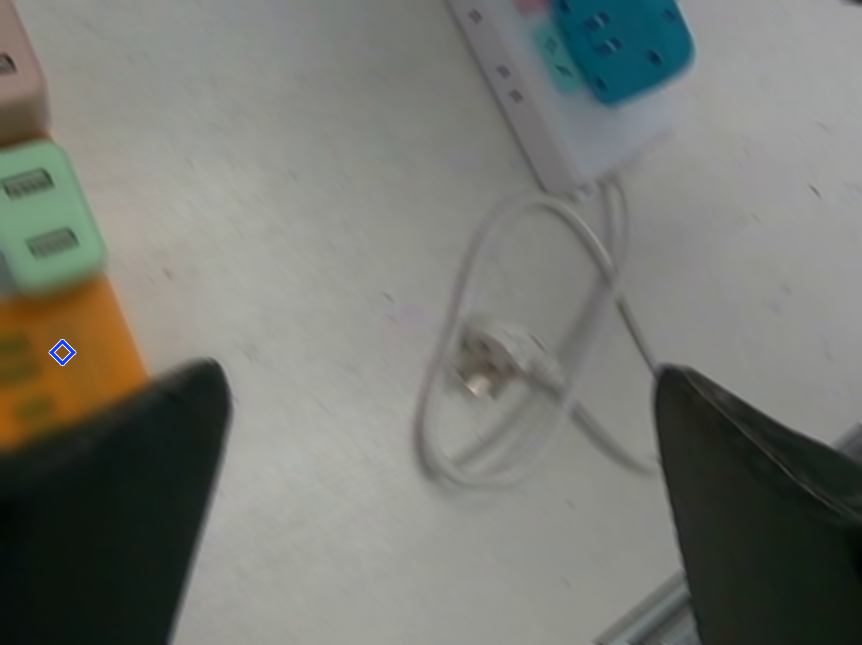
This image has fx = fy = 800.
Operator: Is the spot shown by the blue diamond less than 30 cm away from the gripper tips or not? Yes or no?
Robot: Yes
